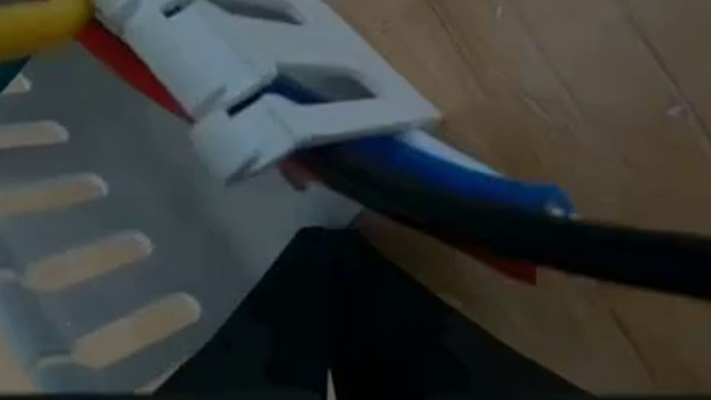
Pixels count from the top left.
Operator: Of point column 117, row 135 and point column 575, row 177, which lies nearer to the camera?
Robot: point column 575, row 177
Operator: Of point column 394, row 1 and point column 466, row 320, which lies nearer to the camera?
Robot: point column 466, row 320
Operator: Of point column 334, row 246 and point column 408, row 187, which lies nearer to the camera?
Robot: point column 408, row 187
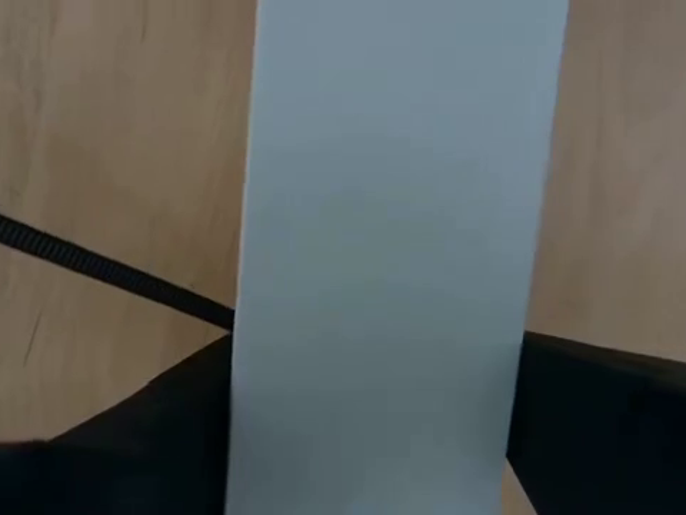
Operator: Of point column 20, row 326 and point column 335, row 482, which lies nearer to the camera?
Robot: point column 335, row 482
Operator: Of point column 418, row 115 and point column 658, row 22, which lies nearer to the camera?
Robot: point column 418, row 115
